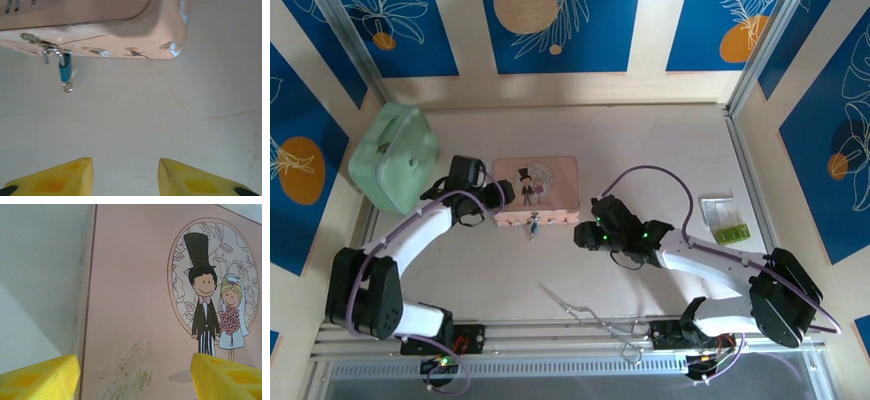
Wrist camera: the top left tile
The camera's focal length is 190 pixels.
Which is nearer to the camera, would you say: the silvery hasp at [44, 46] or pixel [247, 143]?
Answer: Pixel [247, 143].
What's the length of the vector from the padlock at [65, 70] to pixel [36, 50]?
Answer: 2.3 inches.
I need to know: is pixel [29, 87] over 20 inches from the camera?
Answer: No.
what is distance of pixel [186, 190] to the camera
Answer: 2.6 inches.
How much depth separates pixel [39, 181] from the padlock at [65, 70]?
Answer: 5.4 inches.
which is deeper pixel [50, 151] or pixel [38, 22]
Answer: Pixel [50, 151].
